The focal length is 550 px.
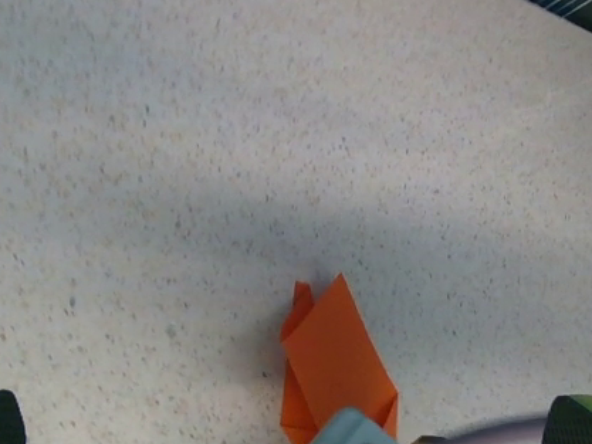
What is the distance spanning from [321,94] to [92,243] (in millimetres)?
233

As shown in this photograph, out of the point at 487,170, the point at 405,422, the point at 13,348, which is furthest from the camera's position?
the point at 487,170

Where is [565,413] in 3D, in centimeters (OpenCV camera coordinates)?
(4.3, 3.0, 8.9)

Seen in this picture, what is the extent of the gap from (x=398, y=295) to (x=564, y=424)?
373mm

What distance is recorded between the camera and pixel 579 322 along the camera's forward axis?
584 millimetres

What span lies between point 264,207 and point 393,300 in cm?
13.5

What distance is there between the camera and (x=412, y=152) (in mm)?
512

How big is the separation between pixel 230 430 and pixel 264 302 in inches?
3.46

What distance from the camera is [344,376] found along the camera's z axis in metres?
0.385

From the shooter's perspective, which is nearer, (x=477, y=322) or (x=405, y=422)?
(x=405, y=422)

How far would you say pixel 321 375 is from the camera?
372 millimetres

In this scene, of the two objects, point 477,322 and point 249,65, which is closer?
point 249,65

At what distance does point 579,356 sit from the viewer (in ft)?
1.867

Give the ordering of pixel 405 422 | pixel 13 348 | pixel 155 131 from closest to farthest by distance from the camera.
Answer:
pixel 13 348 → pixel 155 131 → pixel 405 422

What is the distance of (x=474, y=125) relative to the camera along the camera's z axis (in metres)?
0.572

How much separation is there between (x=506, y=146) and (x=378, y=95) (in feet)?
0.571

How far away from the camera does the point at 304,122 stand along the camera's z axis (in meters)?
0.452

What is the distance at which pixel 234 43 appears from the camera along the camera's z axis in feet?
1.428

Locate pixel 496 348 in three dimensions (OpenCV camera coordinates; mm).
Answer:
(181, 114, 506)

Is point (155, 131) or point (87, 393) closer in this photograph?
point (87, 393)

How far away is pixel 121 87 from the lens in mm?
374

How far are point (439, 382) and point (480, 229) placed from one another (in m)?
0.158

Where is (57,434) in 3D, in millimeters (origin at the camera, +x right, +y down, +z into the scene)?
(-133, 119, 302)
